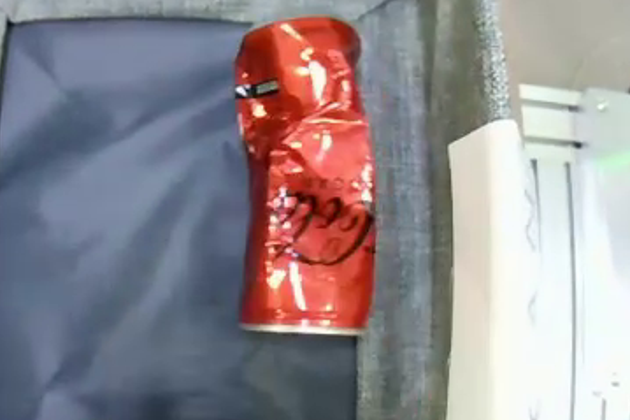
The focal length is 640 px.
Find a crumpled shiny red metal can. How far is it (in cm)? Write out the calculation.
Position in the image: (307, 176)
Endpoints: (250, 178), (374, 175)
Apparent size = sqrt((374 - 250)**2 + (178 - 175)**2) = 124 px
Real size ~ 4.6 cm
Distance from the camera = focal length * real size / apparent size = 640 * 4.6 / 124 = 23.7 cm
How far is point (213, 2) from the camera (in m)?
0.267
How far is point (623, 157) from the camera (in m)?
0.421
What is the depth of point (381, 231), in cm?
27.3
